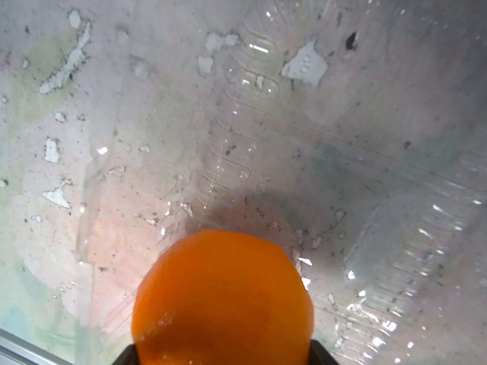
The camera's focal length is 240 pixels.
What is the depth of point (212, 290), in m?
0.08
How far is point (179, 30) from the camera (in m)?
0.10
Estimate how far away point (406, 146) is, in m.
0.10
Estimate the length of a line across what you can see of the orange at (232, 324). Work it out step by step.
Actual size: about 7.0 cm
Opposite edges: (131, 324), (314, 324)
Size in pixels = 314 - 131 = 183 px
